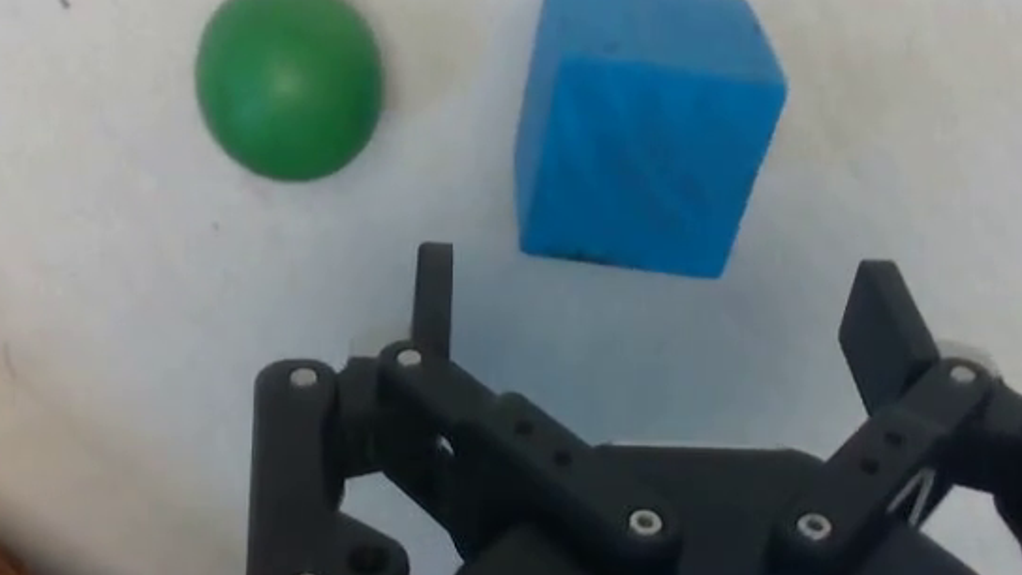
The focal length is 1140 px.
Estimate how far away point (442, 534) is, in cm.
39.9
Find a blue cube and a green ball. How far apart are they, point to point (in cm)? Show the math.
Blue cube: at (645, 123), depth ≈ 24.4 cm
Green ball: at (290, 77), depth ≈ 24.5 cm
Offset across the image ≈ 7.6 cm
Depth offset = 24.5 - 24.4 = 0.1 cm
Distance = √(offset across the image² + depth offset²) = √(7.6² + 0.1²) = 7.6 cm
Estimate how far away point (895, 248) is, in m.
0.326
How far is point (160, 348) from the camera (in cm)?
34.1
